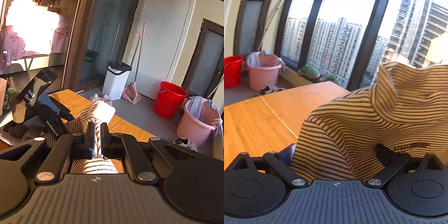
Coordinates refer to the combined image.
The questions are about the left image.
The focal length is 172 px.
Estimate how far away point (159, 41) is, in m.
1.913
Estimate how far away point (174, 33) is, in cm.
179.0
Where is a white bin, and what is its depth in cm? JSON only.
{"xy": [117, 79], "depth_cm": 173.4}
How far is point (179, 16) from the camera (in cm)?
171.0
